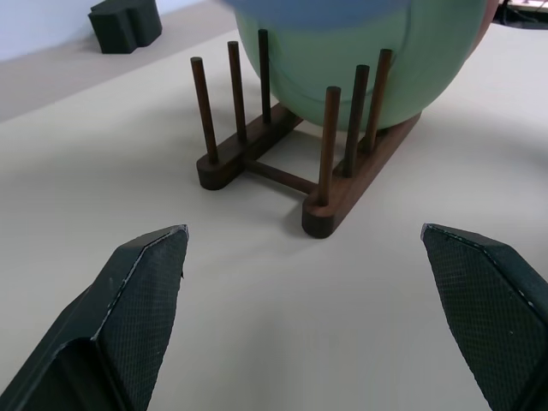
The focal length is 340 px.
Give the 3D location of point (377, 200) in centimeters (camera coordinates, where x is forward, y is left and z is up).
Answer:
(24.9, -7.7, 0.5)

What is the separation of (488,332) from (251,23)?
25.7 cm

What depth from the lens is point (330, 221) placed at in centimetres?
21.7

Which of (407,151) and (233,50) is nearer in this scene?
(233,50)

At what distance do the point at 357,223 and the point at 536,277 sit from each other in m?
0.166

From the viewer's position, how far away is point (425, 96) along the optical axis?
234 mm

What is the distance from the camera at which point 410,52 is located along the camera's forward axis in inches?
8.26

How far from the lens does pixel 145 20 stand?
52.3 cm

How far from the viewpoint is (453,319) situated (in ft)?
0.285

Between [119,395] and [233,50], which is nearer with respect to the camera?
[119,395]

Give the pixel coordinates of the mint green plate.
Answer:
(343,78)

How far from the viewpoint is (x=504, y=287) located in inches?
2.62

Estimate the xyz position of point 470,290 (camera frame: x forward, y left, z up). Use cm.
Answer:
(7.9, -4.7, -2.0)

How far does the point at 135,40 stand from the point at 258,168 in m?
0.406

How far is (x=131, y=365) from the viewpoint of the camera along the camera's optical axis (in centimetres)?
6.5

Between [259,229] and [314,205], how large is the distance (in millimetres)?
42

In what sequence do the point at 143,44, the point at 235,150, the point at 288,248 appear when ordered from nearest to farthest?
the point at 288,248 < the point at 235,150 < the point at 143,44

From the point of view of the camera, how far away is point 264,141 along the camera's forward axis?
29.6cm
